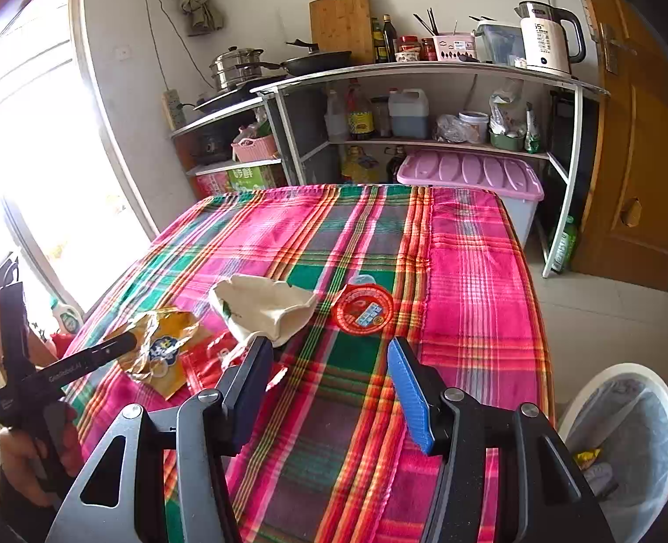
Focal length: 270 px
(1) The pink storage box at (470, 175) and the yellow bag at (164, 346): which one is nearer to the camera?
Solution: The yellow bag
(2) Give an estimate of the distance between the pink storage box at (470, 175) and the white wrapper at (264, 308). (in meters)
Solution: About 0.894 m
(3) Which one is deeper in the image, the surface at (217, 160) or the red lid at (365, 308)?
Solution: The surface at (217, 160)
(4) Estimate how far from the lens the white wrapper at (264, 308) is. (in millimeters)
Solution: About 227 mm
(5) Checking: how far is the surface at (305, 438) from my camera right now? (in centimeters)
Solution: About 15.6 cm
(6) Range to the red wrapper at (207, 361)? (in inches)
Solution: About 8.3 in
